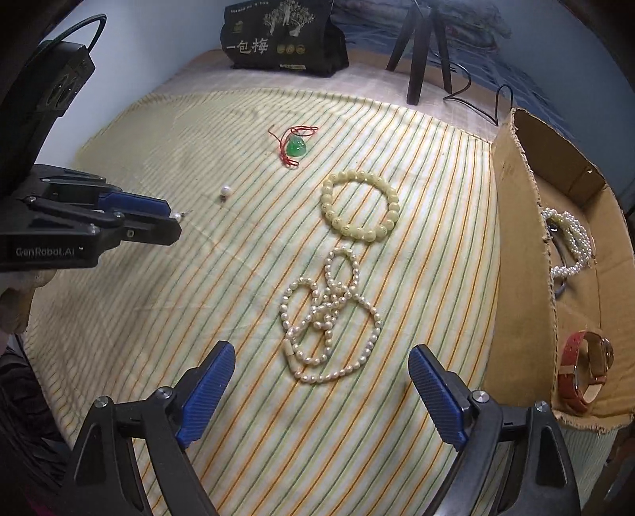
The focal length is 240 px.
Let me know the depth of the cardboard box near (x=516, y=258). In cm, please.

11.2 centimeters.

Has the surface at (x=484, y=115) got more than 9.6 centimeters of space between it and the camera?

Yes.

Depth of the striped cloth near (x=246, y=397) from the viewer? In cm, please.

12.0 centimeters.

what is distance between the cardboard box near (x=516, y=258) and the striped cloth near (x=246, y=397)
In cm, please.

17.8 centimeters.

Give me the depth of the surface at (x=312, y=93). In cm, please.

23.3 centimeters.

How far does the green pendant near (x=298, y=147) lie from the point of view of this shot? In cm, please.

19.2 centimeters.

